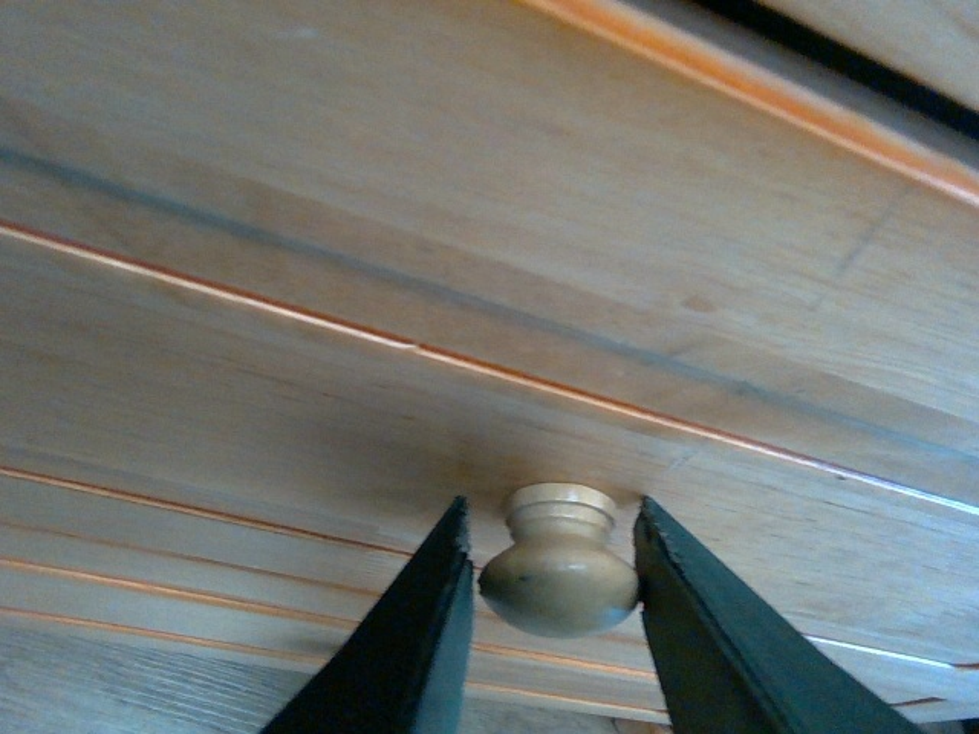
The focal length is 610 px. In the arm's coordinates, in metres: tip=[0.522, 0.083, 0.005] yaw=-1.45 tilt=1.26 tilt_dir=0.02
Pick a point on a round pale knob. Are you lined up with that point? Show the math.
Round pale knob: at (562, 578)
Going straight down, the gripper lands at: (538, 511)
Offset right in the picture ≈ -0.001 m
Offset up in the picture ≈ -0.015 m
Picture right, in the arm's axes = (cos(yaw), sin(yaw)) = (cos(-1.45), sin(-1.45)) = (0.121, -0.993)
Picture up, in the arm's axes = (-sin(yaw), cos(yaw)) = (0.993, 0.121)
Move = offset right × picture right + offset up × picture up = -0.001 × (0.121, -0.993) + (-0.015) × (0.993, 0.121) = (-0.015, -0.001) m
Goal = tip + move = (0.522, 0.083) + (-0.015, -0.001) = (0.507, 0.082) m
Distance to move = √((-0.015)² + (-0.001)²) = 0.015 m
Lined up (within 0.02 m)? 0.015 < 0.02, so yes
